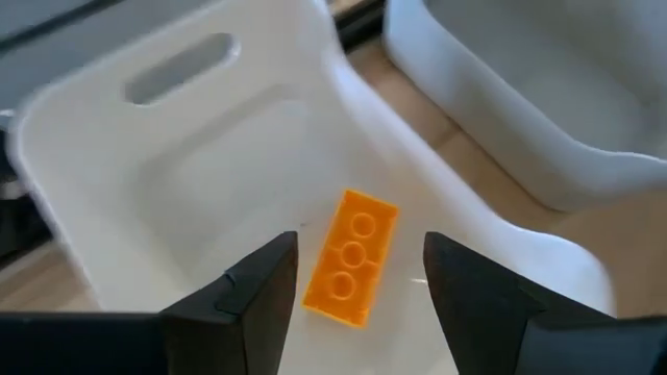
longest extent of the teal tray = not in the image
